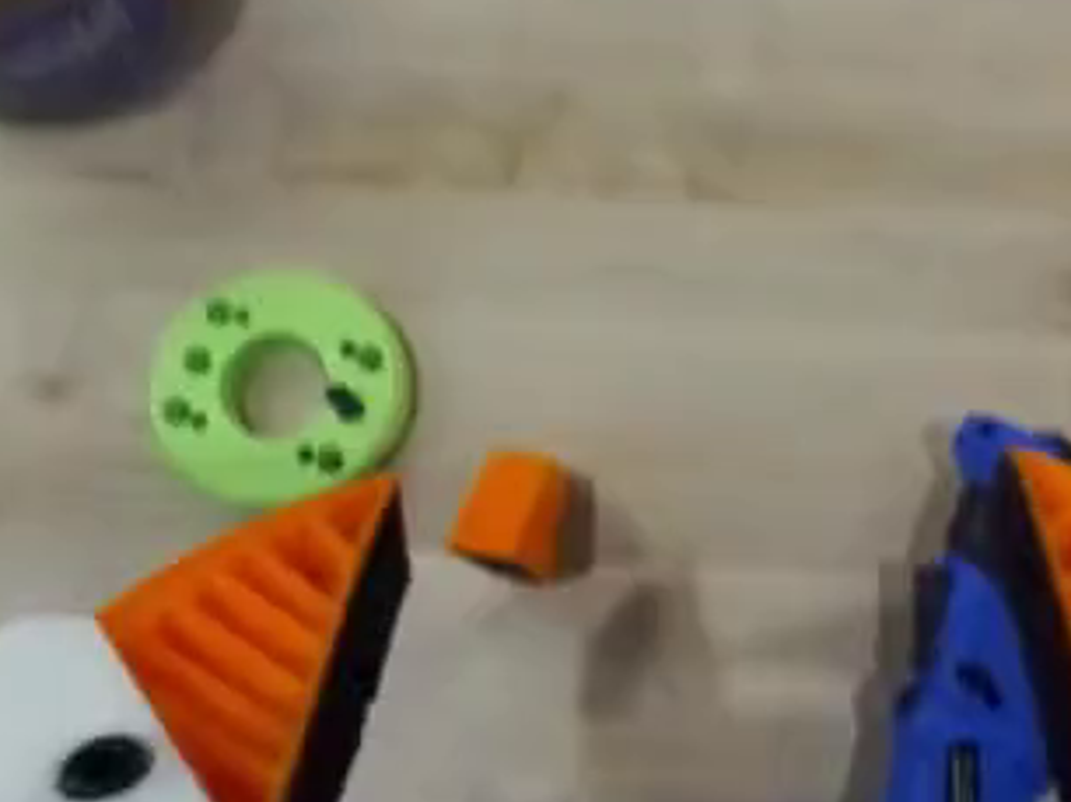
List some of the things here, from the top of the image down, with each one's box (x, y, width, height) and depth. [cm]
green ring: [147, 273, 266, 235], 45.1 cm
orange block: [448, 452, 126, 129], 37.3 cm

